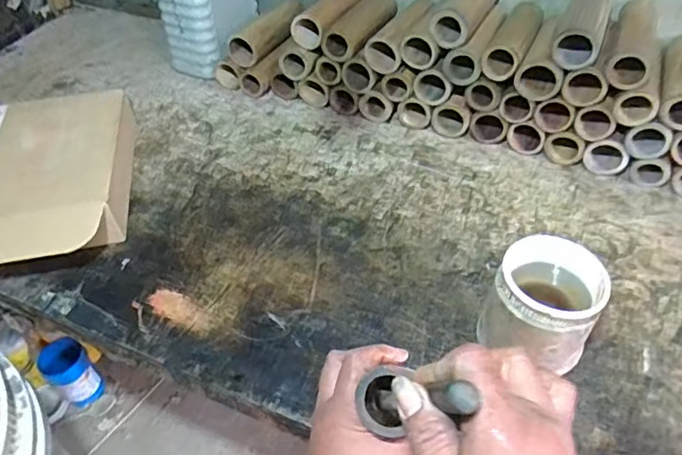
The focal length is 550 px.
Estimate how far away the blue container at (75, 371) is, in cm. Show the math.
Edge pixels: (51, 342), (92, 403)
Actual size: about 15.2 cm
Apparent size = sqrt((92 - 51)^2 + (403 - 342)^2) = 73 px
Depth = focal length * actual size / apparent size = 550 * 15.2 / 73 = 114.5 cm
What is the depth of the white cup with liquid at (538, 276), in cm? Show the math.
Edge pixels: (581, 245), (535, 360)
Actual size: about 12.5 cm
Apparent size = sqrt((581 - 535)^2 + (360 - 245)^2) = 124 px
Depth = focal length * actual size / apparent size = 550 * 12.5 / 124 = 55.4 cm
